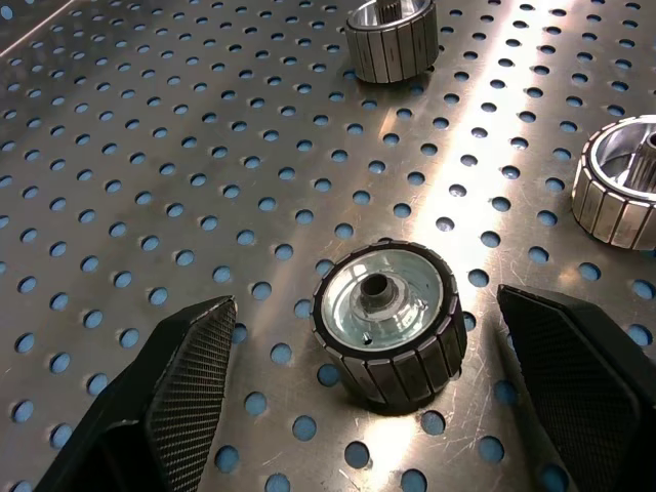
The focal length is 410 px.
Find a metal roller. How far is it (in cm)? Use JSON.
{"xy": [613, 194], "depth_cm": 10.9}
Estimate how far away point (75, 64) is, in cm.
21.5
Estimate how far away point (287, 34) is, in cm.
20.5
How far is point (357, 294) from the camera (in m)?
0.097
